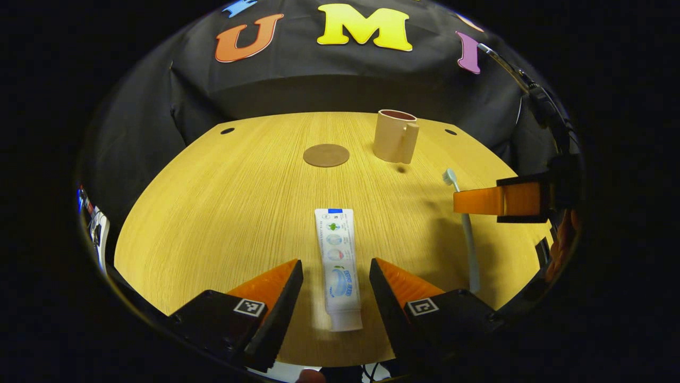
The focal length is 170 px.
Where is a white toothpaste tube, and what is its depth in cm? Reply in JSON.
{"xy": [333, 219], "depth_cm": 19.4}
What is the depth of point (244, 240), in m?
0.181
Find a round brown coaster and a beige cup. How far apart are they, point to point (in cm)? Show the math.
Round brown coaster: pixel (326, 155), depth ~ 31.7 cm
Beige cup: pixel (397, 129), depth ~ 25.6 cm
Difference across the image ~ 12.8 cm
Depth difference = 31.7 - 25.6 = 6.1 cm
Straight-line distance = sqrt(difference across the image**2 + depth difference**2) = sqrt(12.8**2 + 6.1**2) = 14.2 cm
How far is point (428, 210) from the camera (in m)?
0.221
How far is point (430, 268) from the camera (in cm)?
15.8
